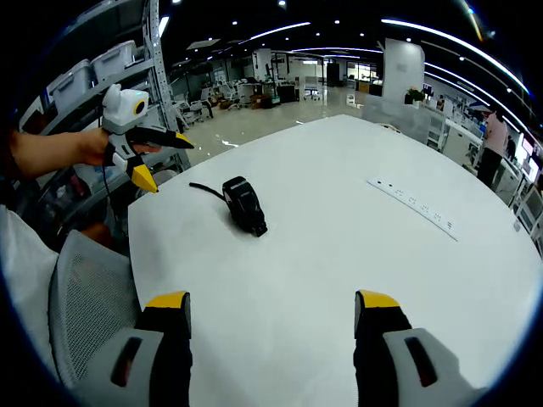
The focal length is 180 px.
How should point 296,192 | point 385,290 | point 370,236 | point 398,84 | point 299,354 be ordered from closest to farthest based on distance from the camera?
point 299,354
point 385,290
point 370,236
point 296,192
point 398,84

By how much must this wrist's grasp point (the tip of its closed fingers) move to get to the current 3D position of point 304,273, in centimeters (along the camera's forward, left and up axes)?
(13.9, -4.2, -3.8)

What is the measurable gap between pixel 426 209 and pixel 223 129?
364.7cm

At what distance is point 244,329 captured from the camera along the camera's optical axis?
0.21 metres

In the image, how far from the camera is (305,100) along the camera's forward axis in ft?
15.83

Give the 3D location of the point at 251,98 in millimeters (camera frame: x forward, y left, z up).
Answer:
(4363, 649, 3117)

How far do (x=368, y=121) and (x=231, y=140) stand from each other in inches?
93.30

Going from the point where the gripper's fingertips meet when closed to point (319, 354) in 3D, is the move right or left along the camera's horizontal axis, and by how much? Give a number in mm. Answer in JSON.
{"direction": "right", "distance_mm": 54}

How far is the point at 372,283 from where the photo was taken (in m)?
0.23

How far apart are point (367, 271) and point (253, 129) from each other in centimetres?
327.5

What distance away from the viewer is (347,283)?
24.2 cm

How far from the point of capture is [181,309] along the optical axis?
3.17 inches

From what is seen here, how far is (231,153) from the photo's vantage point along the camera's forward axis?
0.59 metres

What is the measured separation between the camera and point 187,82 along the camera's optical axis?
4.31 meters

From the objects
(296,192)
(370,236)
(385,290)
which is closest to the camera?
(385,290)

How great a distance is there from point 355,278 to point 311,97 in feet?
19.43

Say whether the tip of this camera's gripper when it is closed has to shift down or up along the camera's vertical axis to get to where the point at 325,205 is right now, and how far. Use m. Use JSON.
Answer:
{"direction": "up", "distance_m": 0.069}

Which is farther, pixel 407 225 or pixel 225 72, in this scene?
pixel 225 72

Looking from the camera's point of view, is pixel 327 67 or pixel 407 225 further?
pixel 327 67

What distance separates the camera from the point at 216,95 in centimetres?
470.6

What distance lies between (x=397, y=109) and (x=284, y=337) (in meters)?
1.15

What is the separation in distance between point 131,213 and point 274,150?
1.657 feet

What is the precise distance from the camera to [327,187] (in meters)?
0.41

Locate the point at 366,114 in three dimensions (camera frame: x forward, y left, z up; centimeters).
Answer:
(87.4, -55.8, 57.6)

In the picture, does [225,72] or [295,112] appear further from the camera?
[225,72]

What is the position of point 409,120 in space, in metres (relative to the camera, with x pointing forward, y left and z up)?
(0.707, -0.756, 0.497)

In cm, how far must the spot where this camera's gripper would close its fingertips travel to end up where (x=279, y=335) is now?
12.9
